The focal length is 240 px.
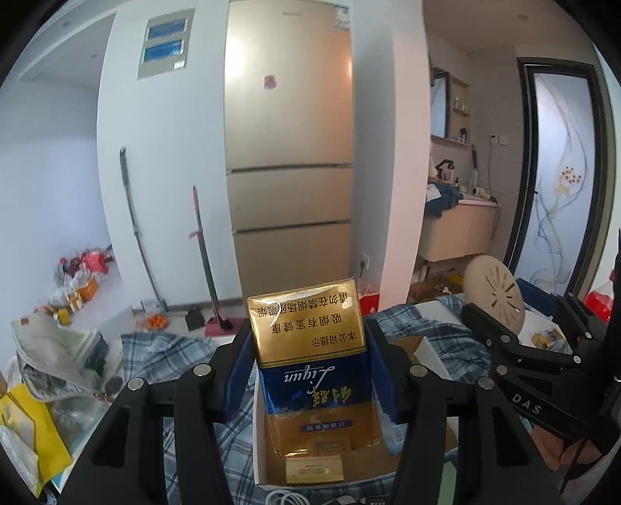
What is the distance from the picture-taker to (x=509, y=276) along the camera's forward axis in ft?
0.525

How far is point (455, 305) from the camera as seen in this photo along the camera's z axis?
1.414 feet

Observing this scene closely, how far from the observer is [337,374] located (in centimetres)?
9.9

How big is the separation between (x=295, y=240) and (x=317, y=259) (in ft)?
0.464

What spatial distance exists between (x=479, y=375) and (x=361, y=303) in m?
1.057

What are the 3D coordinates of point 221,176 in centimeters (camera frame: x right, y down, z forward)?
(-52.1, -50.0, 126.8)

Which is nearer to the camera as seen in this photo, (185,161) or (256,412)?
(256,412)

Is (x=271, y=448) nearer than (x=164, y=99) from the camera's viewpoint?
Yes

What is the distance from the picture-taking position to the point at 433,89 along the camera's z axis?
55.14 inches

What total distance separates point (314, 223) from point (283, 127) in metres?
0.418

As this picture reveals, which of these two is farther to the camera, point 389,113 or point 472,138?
point 472,138

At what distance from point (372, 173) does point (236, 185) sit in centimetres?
78.5

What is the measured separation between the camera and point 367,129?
1.216 m

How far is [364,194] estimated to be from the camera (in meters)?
1.398

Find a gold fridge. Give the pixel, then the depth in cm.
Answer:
(289, 148), 84.1 cm

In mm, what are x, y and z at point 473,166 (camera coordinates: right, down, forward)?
(1425, -831, 1607)

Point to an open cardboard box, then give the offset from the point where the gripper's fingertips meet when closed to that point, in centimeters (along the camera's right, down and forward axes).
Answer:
[259, 435], offset (-5.2, 14.3, 6.2)

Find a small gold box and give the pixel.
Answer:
(314, 471)

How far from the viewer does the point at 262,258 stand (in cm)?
100.6

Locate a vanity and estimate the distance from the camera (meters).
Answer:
(458, 229), 1.320 meters

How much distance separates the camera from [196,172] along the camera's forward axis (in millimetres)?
1213
